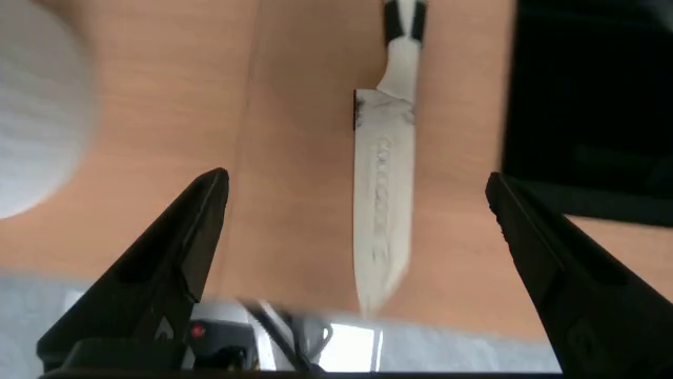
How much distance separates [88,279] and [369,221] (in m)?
0.220

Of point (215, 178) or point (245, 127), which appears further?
point (245, 127)

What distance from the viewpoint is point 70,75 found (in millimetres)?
262

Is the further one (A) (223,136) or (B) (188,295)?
(A) (223,136)

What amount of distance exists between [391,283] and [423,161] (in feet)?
0.327

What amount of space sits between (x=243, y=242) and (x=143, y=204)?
0.276ft

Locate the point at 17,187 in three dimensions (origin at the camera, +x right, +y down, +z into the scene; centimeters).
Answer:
(-20.2, -0.1, 21.6)

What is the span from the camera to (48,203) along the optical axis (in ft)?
0.865

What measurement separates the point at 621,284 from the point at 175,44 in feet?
1.041

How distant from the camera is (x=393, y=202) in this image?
26.1 centimetres

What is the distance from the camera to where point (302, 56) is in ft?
0.930

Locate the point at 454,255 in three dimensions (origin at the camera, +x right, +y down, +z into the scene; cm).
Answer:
(9.6, 5.3, 27.1)

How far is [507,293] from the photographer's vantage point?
0.271 metres

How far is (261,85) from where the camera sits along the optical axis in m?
0.280

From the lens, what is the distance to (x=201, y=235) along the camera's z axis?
0.331 feet

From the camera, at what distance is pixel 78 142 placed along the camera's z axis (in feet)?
0.842
